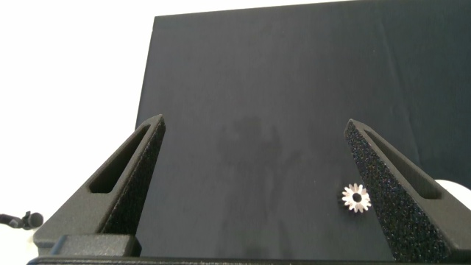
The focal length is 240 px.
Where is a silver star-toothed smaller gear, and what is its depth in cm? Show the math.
Pixel: (357, 197)
Opposite edges: (349, 184), (361, 212)
Span in pixels = √((361 - 349)² + (212 - 184)²) = 30 px
Real span ≈ 5.3 cm
Depth = focal length · real span / span in pixels = 240 · 5.3 / 30 = 42.4 cm
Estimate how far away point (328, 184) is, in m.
0.463
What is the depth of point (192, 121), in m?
0.543
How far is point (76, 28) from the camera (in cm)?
71.2
